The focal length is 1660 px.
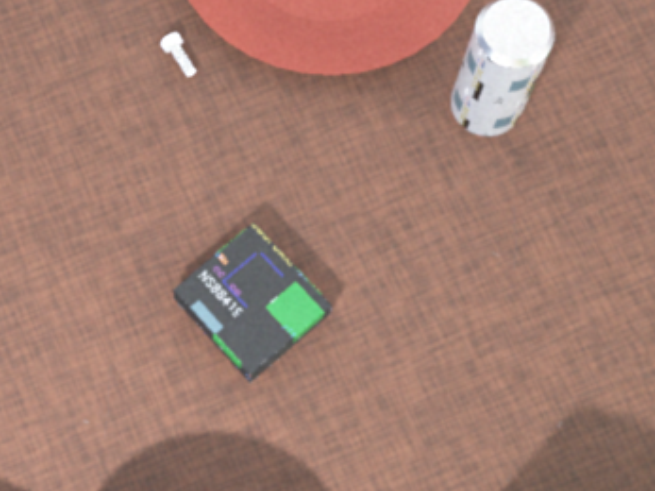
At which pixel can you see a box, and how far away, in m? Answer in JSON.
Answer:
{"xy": [251, 303], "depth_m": 1.174}

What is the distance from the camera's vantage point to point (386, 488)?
1166 millimetres

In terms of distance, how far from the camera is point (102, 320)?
1.190m

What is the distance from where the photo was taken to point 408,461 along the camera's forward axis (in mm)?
1173

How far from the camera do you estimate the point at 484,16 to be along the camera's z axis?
3.721ft
